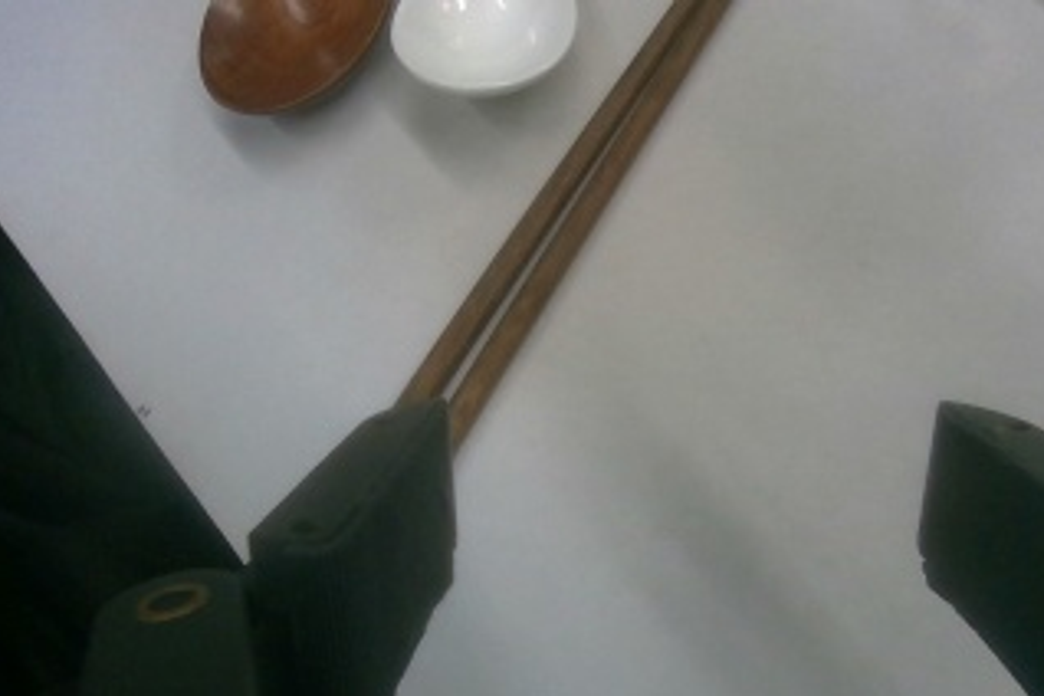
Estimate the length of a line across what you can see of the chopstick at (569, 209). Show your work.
Real size ≈ 1.5 cm
Edges: (541, 190), (593, 225)
Size in the image = √((593 - 541)² + (225 - 190)²) = 63 px
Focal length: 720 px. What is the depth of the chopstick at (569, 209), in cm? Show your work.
Depth = focal length · real size / size in the image = 720 · 1.5 / 63 = 17.1 cm
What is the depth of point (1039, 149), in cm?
17.8
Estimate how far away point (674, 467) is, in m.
0.163
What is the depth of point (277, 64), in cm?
16.3
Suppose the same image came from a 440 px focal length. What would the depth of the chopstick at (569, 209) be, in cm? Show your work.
Depth = focal length · real size / size in the image = 440 · 1.5 / 63 = 10.5 cm
